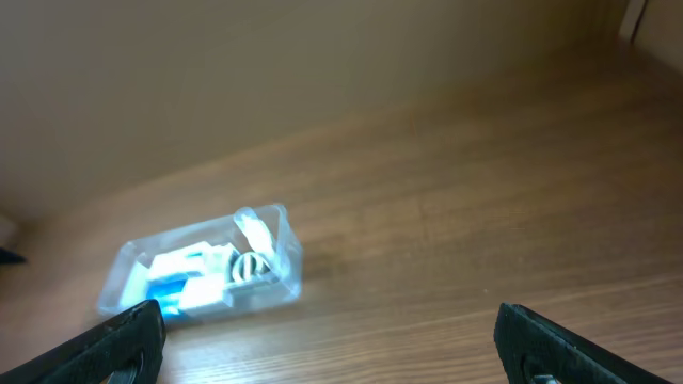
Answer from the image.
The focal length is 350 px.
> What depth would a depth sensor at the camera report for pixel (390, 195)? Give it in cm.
61.9
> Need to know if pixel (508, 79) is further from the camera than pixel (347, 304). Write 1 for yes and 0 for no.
1
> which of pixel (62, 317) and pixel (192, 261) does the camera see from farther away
pixel (62, 317)
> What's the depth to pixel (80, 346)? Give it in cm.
6.5
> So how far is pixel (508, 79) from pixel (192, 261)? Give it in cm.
70.8
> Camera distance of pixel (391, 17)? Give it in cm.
65.1
